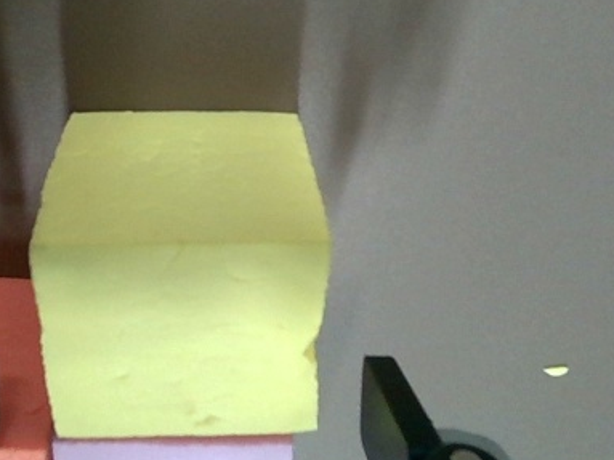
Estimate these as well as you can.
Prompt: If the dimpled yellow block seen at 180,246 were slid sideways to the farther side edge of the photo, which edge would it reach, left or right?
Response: right

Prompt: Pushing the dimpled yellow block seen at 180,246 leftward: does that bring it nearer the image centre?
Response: no

